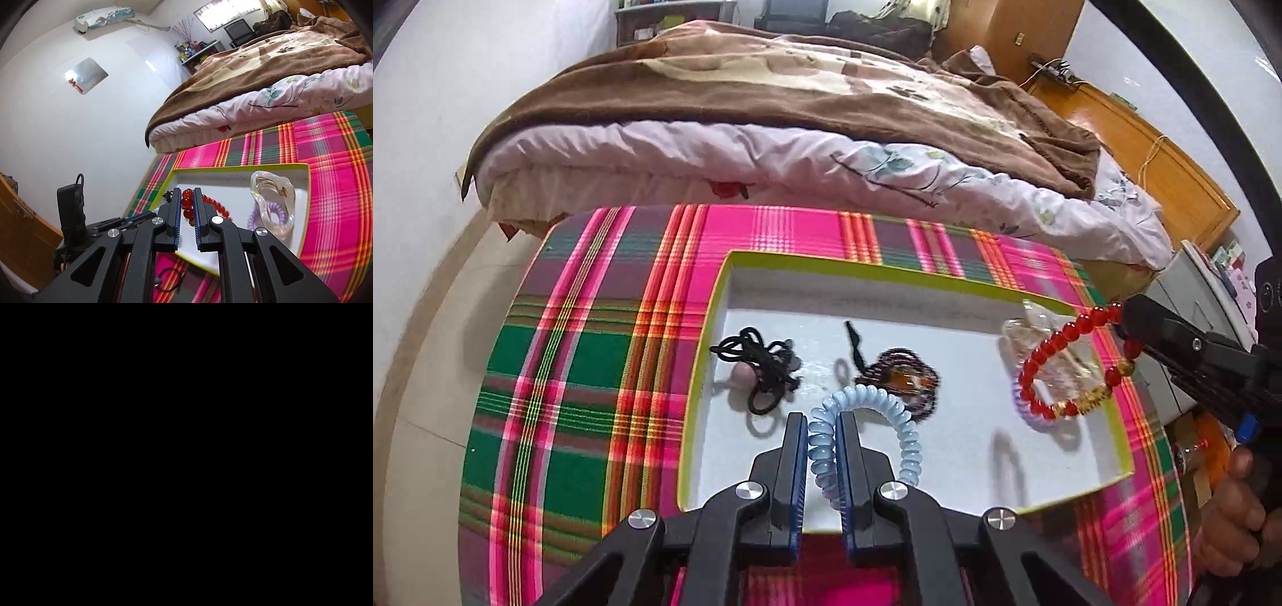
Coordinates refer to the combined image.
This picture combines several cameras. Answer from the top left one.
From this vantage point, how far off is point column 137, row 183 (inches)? 58.0 in
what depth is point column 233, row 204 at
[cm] 20.8 cm
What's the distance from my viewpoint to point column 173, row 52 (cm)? 209.9 cm
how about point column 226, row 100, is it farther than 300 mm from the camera Yes
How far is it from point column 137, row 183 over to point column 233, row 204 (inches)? 55.7 in
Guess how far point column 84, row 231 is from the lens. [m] 0.139 m
